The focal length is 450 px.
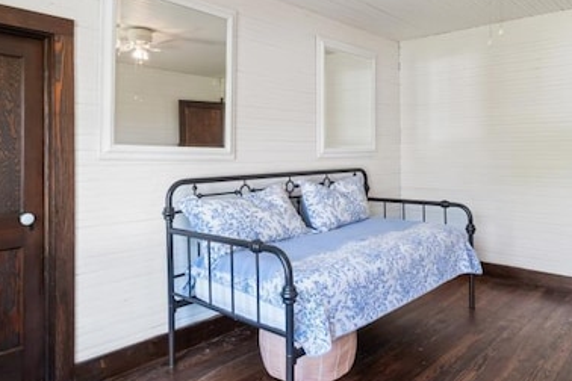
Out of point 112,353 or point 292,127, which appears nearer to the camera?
point 112,353

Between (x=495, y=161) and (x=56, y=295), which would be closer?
(x=56, y=295)

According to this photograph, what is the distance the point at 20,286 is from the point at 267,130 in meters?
1.87

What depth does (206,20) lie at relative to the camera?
3.04 metres

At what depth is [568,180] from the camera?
3.89 m

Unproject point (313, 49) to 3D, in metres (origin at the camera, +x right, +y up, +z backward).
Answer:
(0.25, 1.24, -3.80)

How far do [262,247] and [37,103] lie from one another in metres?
1.45

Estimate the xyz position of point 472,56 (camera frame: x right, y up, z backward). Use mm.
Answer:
(1892, 1357, -4329)

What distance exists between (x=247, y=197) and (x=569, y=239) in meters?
2.92

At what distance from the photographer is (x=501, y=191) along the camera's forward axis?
429cm

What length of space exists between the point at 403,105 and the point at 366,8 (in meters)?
1.47

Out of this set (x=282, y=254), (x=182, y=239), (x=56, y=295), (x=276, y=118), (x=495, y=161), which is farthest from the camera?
(x=495, y=161)

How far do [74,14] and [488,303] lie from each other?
143 inches

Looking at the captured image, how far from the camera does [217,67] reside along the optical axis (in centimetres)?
313

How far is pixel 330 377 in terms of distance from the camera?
2.54 metres

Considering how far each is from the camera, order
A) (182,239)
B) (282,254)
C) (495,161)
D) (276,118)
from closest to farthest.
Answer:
(282,254)
(182,239)
(276,118)
(495,161)

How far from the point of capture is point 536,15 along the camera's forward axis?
3.87m

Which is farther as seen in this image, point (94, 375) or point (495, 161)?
point (495, 161)

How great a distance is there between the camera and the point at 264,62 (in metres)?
3.41

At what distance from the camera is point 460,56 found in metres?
4.41

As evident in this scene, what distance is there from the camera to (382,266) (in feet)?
8.44

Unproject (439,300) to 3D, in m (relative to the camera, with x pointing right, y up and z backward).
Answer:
(1.30, -0.90, -3.81)

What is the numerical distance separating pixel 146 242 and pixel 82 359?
0.69 metres
